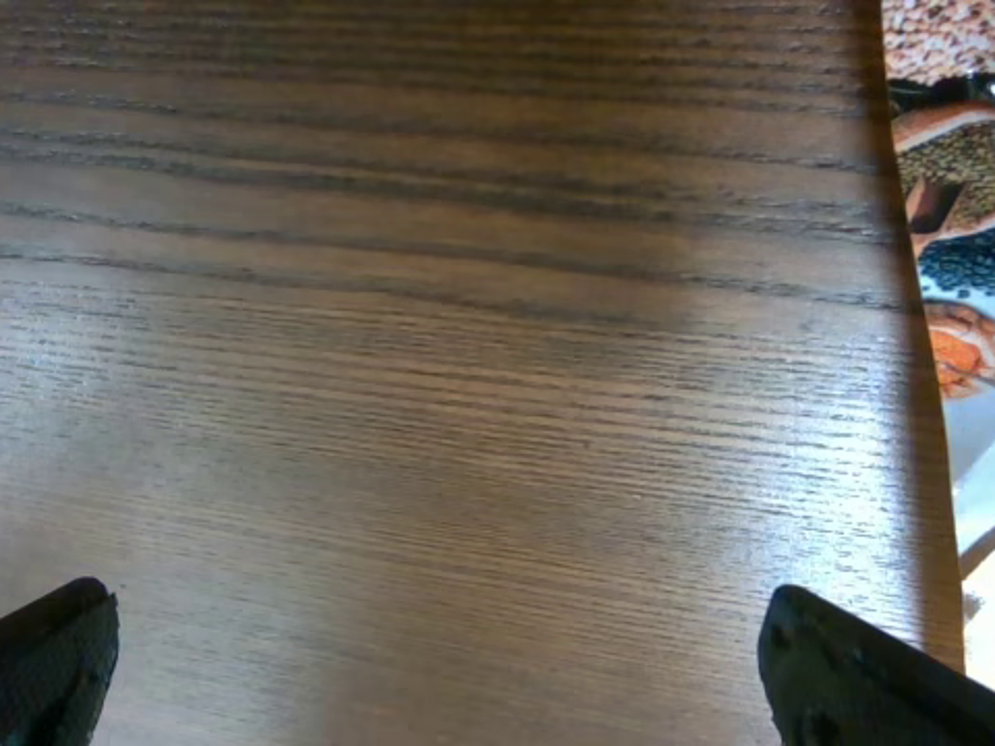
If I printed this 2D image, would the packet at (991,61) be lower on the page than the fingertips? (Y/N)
N
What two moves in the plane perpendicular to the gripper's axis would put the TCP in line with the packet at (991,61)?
right 2.7 inches / up 2.8 inches
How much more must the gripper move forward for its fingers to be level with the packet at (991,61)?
~0.8 inches
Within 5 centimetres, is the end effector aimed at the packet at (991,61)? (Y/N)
N
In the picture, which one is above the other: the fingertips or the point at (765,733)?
the fingertips
